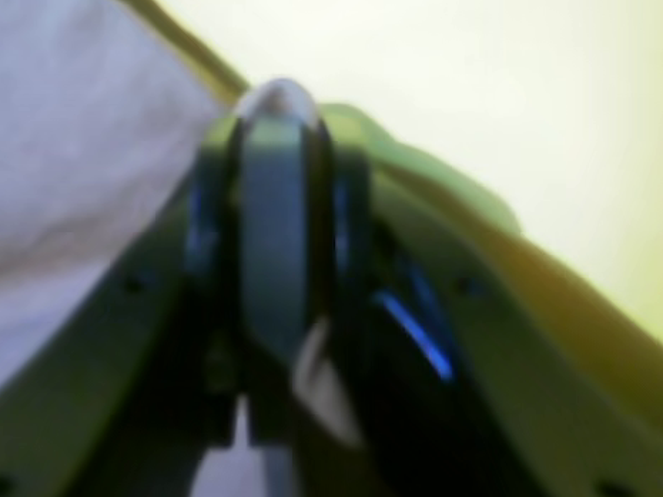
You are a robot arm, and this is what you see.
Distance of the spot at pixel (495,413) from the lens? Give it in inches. 2.6 in
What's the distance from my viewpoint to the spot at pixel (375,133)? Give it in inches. 5.4 in
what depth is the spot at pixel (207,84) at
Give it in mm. 139 mm
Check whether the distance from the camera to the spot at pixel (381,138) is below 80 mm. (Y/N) N
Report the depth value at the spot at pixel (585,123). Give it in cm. 12.7 cm
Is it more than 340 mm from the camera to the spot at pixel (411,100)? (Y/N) N
